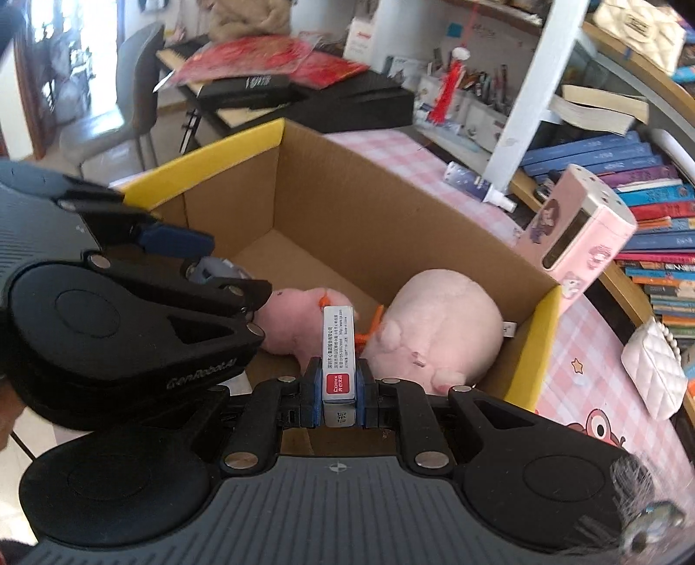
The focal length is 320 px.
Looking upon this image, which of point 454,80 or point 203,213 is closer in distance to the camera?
point 203,213

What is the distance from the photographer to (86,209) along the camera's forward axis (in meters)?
0.099

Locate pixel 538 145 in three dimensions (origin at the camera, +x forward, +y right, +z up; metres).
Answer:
(0.406, 0.321, 0.228)

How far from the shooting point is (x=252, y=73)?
504mm

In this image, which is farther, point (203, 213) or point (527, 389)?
point (203, 213)

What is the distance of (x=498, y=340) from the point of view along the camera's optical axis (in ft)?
0.557

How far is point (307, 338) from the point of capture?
20.1 cm

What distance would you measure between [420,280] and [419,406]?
0.369ft

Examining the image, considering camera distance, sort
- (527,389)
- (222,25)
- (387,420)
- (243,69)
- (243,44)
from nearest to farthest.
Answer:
(387,420)
(527,389)
(243,69)
(243,44)
(222,25)

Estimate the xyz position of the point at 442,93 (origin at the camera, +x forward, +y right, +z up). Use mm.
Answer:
(430, 169, 312)

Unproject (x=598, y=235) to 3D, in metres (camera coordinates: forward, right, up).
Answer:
(0.185, 0.200, 0.041)

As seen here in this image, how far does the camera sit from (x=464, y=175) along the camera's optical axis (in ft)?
1.371

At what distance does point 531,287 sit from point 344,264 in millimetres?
152

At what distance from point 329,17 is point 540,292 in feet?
3.510

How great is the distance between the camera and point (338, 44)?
0.756 m

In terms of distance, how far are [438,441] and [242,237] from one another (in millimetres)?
251

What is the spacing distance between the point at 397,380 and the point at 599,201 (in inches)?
8.26

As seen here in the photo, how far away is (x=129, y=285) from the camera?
86 millimetres

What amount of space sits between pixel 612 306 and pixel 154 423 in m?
0.522

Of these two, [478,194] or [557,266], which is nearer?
[557,266]

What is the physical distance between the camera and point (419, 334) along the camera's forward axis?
14.5 cm

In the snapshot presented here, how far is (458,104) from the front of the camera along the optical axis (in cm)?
57.4

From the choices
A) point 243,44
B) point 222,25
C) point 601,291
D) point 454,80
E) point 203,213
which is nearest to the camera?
point 203,213
